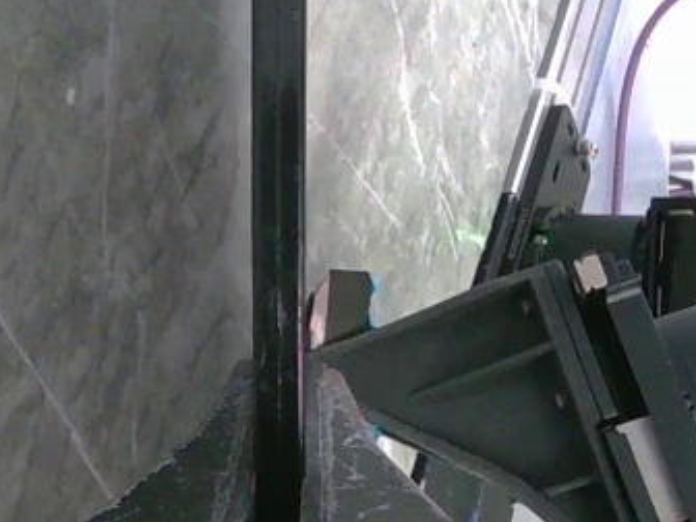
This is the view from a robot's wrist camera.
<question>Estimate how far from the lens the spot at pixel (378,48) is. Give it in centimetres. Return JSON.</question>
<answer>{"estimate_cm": 37.9}</answer>
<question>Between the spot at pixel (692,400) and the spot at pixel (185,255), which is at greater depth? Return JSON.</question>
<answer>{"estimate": "spot at pixel (185,255)"}</answer>
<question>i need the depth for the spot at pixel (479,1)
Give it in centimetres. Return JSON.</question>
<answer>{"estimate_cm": 46.2}</answer>
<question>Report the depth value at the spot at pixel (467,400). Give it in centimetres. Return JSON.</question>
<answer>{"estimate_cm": 26.7}</answer>
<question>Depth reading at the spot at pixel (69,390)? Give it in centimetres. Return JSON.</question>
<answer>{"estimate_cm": 24.7}</answer>
